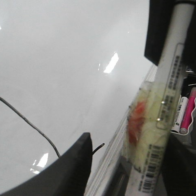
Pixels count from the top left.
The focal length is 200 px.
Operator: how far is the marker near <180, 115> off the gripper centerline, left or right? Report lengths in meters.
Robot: right 0.121 meters
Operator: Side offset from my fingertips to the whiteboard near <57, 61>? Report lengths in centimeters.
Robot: left 8.5 centimeters
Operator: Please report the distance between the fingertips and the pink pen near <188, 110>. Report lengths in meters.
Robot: 0.355 meters
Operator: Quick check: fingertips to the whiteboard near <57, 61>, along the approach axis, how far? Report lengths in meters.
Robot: 0.154 meters
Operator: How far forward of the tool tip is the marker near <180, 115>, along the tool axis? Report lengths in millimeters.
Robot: 294 millimeters
